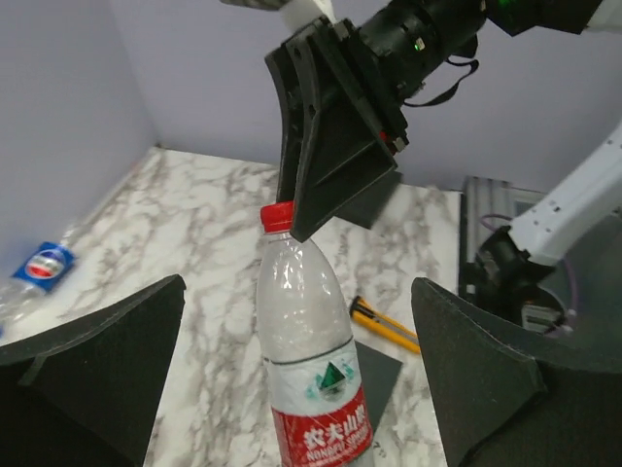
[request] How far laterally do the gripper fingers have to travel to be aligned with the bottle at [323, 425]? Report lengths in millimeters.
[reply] It's 13 millimeters to the right.
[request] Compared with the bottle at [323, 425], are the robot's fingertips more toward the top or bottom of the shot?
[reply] The robot's fingertips are nearer the top of the shot than the bottle at [323, 425].
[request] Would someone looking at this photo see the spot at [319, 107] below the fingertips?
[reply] No.
